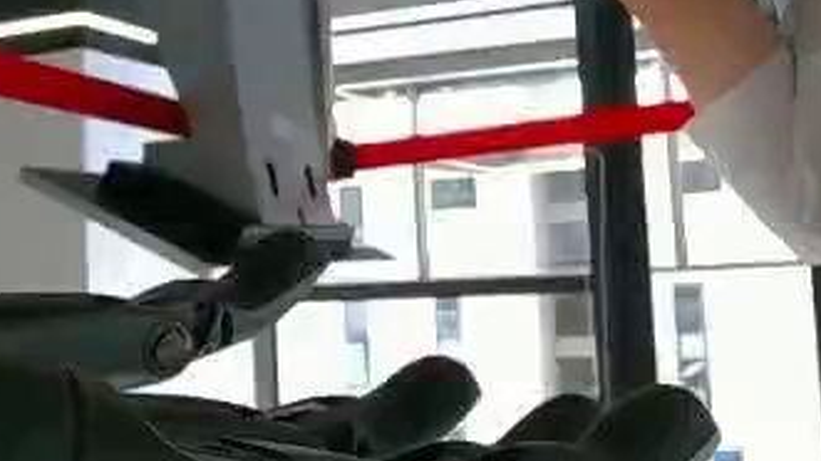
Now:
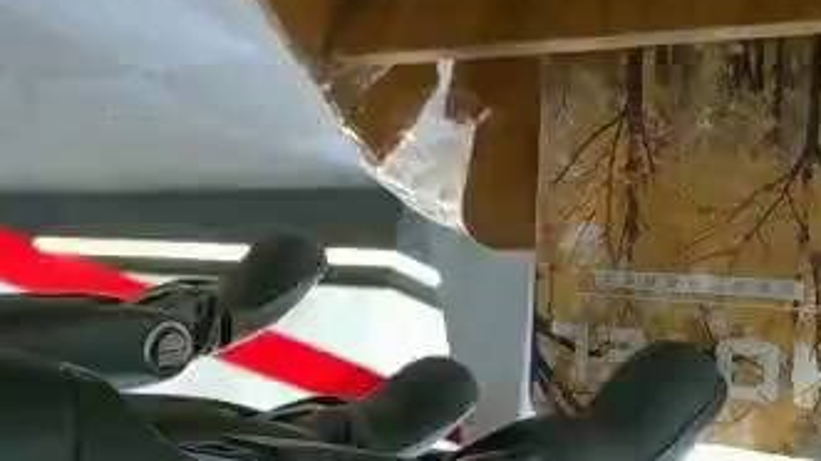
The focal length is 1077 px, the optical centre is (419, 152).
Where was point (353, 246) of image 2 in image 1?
[52, 11]
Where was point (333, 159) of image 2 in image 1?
out of view
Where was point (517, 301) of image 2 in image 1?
out of view
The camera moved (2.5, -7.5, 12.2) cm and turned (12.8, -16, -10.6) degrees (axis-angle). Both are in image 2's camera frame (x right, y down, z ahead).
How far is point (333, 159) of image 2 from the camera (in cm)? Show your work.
Same point in image 1: out of view, so can't triangulate
Depth ≈ 319.3 cm
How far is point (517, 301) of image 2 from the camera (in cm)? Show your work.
Same point in image 1: out of view, so can't triangulate
Depth ≈ 128.3 cm
